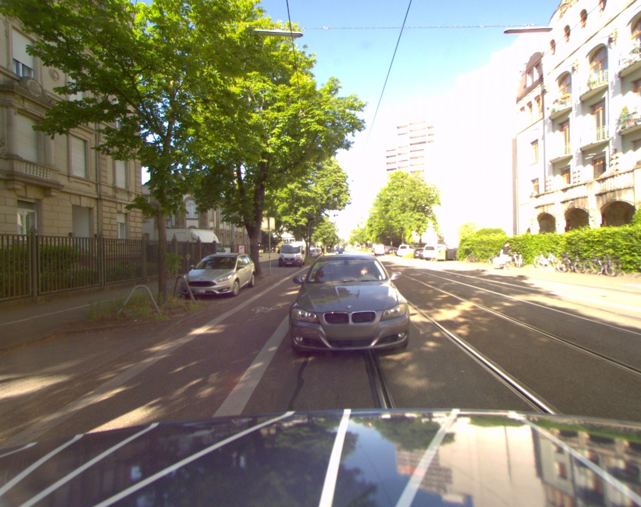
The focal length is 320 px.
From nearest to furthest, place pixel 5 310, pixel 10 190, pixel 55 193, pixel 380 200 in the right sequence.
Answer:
pixel 5 310
pixel 10 190
pixel 55 193
pixel 380 200

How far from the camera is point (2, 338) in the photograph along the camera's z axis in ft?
22.2

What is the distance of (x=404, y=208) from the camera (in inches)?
1847

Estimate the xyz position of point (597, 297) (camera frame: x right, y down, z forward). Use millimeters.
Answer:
(8649, 1347, 9216)

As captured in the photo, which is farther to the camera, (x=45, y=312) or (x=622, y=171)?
(x=622, y=171)

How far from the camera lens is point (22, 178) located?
50.7ft

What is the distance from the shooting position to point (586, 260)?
45.5 feet

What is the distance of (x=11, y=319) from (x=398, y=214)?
1718 inches

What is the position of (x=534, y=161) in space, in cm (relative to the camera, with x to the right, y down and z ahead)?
(1964, -832, 2728)

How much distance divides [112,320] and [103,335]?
19.6 inches

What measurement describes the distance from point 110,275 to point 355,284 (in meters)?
11.1

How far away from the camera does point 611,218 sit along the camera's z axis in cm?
1835

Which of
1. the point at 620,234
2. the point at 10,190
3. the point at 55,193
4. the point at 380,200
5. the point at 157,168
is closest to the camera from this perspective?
the point at 157,168

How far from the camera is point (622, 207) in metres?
17.5

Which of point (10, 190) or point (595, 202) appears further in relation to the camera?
point (595, 202)

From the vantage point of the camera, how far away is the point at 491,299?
30.1 feet

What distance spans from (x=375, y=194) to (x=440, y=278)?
44.6m

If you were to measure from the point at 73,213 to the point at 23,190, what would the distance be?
14.3 ft

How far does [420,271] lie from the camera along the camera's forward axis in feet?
64.9

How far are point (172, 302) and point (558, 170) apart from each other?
90.8ft

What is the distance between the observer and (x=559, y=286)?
12.0 metres

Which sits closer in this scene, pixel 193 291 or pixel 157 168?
pixel 157 168

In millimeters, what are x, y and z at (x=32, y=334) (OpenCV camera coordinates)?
(-5694, 1623, 7027)
